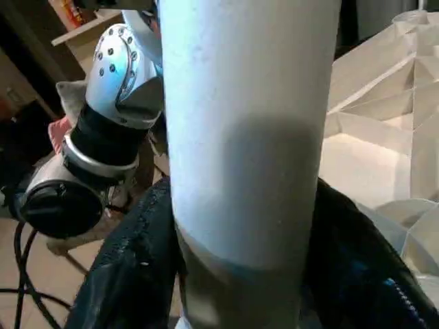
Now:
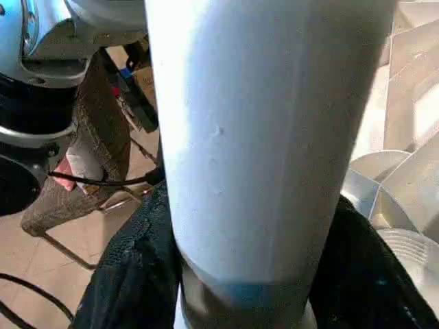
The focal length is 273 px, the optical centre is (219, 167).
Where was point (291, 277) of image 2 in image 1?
on the gripper
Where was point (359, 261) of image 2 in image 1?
on the gripper
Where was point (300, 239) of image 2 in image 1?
on the gripper
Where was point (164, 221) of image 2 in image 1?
on the gripper
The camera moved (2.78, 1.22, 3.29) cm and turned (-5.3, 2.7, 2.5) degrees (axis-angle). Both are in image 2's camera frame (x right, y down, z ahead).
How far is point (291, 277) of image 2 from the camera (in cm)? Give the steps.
Match in image 1: it moves with the camera, so can't triangulate
Depth by eye ~ 6.9 cm
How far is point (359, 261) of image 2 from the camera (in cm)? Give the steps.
Match in image 1: it moves with the camera, so can't triangulate
Depth by eye ~ 6.4 cm
